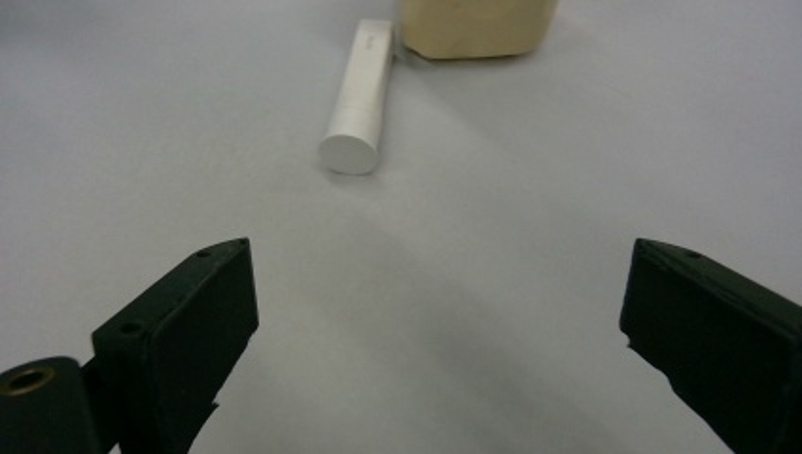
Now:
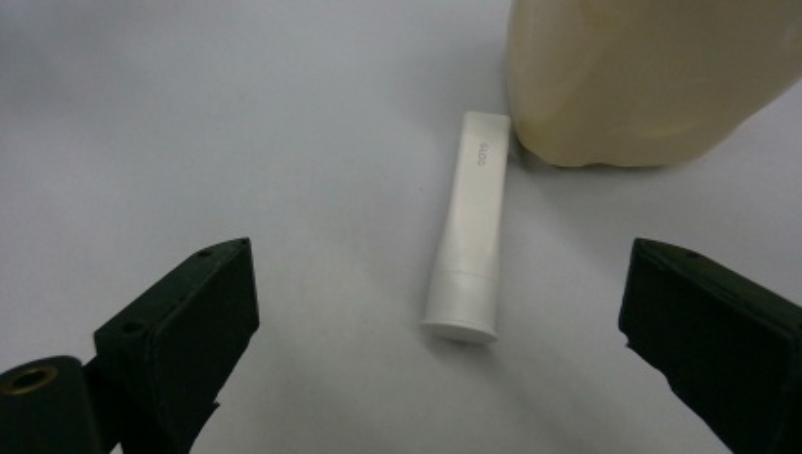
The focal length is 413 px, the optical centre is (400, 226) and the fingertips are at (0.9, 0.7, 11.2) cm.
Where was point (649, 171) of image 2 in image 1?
[503, 61]
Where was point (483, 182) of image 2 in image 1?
[369, 58]
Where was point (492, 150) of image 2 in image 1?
[378, 40]
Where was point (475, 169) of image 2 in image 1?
[363, 52]
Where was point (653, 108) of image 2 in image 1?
out of view
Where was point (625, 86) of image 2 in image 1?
out of view
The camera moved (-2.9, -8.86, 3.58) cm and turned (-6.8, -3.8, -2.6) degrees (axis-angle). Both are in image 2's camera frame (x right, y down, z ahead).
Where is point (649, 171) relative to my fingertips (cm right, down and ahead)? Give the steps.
In image 1: (503, 61)
Lens distortion: small
Corrected for the turn = (503, 61) rotated by (6.8, 3.8, 2.6) degrees = (549, 3)
Shift in y = 3 − 171 = -168 px
Pixels from centre = 3 − 226 = -223 px
Depth = (focal length × move down − pixels from centre × move ahead) ÷ shift = (413 × (-8.86) − (-223) × 3.58) ÷ (-168) = (-3659.18 − (-798.34)) ÷ (-168) = -2860.84 ÷ (-168) = 17.0 cm
Right of the camera ≈ 10.4 cm
Down from the camera ≈ -2.3 cm
Offset = (right, down, depth) − fingertips = (10.4, -2.3, 17.0) − (0.9, 0.7, 11.2) = (9.5, -3.0, 5.8) cm
Between the fingers? no
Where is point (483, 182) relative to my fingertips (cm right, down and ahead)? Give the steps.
In image 1: (369, 58)
Lens distortion: small
Corrected for the turn = (369, 58) rotated by (6.8, 3.8, 2.6) degrees = (405, -3)
Shift in y = -3 − 182 = -185 px
Pixels from centre = -3 − 226 = -229 px
Depth = (focal length × move down − pixels from centre × move ahead) ÷ shift = (413 × (-8.86) − (-229) × 3.58) ÷ (-185) = (-3659.18 − (-819.82)) ÷ (-185) = -2839.36 ÷ (-185) = 15.3 cm
Right of the camera = (x − centre x) × depth ÷ focal length = (483 − 400) × 15.3 ÷ 413 = 3.1 cm
Down from the camera = (y − centre y) × depth ÷ focal length = (182 − 226) × 15.3 ÷ 413 = -1.6 cm
Offset = (right, down, depth) − fingertips = (3.1, -1.6, 15.3) − (0.9, 0.7, 11.2) = (2.2, -2.3, 4.1) cm
Between the fingers? no
